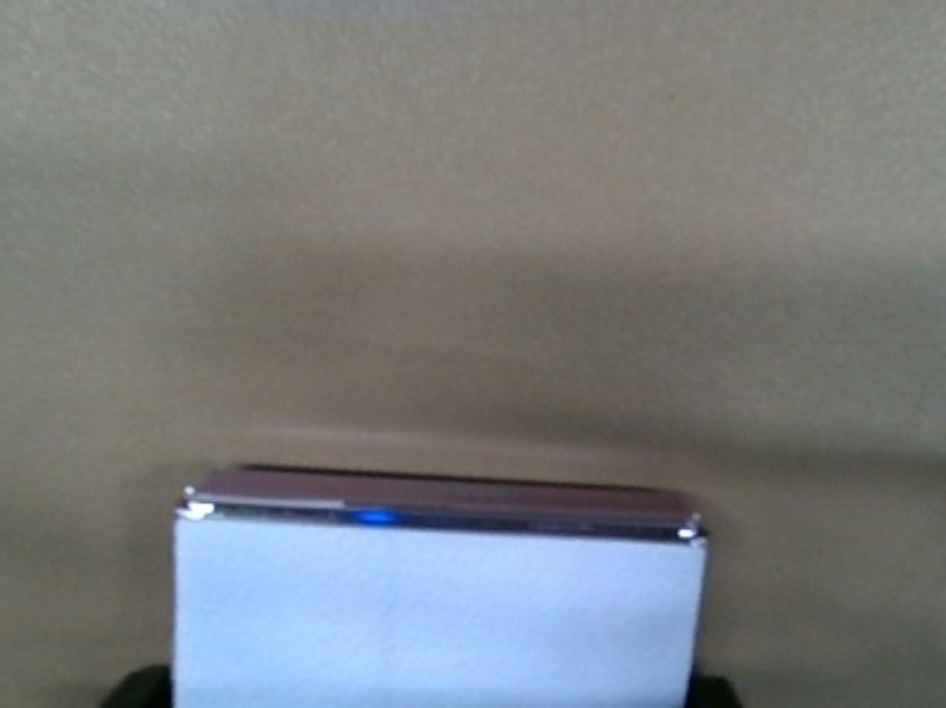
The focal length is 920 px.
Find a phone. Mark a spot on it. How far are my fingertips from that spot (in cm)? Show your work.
Where the fingertips would meet: at (437, 704), depth ≈ 16.4 cm
Phone: at (431, 668), depth ≈ 13.1 cm
Ahead = object depth - fingertip depth = 13.1 - 16.4 = -3.3 cm
Right of the fingertips ≈ 0.1 cm
Down from the fingertips ≈ -1.7 cm
Straight-line distance = sqrt(ahead^2 + right^2 + down^2) = sqrt((-3.3)^2 + 0.1^2 + (-1.7)^2) = 3.7 cm
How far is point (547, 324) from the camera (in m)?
0.138
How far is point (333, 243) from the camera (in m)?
0.135
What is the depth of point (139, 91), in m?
0.130
